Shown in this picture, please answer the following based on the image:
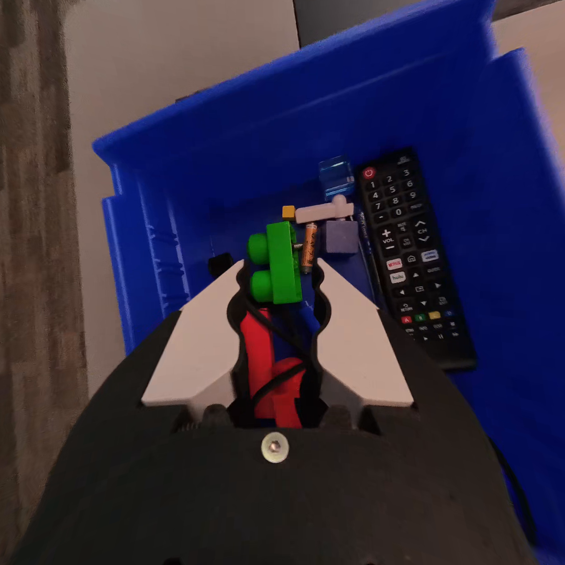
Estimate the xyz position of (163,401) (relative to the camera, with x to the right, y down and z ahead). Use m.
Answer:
(-0.032, 0.032, 0.063)

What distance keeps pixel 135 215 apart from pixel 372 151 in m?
0.181

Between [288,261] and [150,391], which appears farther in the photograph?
[288,261]

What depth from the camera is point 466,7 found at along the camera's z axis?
105 mm

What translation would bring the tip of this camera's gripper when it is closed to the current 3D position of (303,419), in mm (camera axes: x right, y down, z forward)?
(16, 114, 20)

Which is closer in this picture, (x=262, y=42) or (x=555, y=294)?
(x=555, y=294)

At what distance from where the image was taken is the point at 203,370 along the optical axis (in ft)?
0.233

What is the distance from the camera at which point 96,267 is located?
0.259 metres

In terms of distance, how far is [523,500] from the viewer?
5.54 inches

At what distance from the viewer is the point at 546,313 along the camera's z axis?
0.107 metres

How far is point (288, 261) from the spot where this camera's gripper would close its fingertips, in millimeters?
29

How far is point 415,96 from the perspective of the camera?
0.479 feet

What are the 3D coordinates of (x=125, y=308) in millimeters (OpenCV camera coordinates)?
(-85, 14, 128)

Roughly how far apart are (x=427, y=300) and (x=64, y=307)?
5.163 ft

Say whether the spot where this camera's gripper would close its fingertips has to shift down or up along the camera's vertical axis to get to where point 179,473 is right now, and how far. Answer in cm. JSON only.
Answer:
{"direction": "down", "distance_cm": 5.2}

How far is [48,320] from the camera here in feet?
3.945

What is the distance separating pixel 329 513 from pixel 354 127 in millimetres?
194

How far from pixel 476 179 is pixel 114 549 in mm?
188

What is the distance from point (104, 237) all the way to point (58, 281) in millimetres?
1335

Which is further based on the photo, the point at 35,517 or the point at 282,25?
the point at 282,25

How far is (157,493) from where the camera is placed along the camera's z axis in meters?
0.044

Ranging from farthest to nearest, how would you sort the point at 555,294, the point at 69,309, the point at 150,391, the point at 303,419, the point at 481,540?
the point at 69,309
the point at 303,419
the point at 555,294
the point at 150,391
the point at 481,540

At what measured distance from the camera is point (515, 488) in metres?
0.144

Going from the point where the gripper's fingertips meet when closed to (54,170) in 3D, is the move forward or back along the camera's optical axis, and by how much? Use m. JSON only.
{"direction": "forward", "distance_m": 1.094}

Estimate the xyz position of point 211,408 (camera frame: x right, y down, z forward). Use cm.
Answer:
(-1.8, 3.2, 6.0)

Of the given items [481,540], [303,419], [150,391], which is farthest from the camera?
[303,419]

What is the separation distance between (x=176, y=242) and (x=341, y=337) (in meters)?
0.148
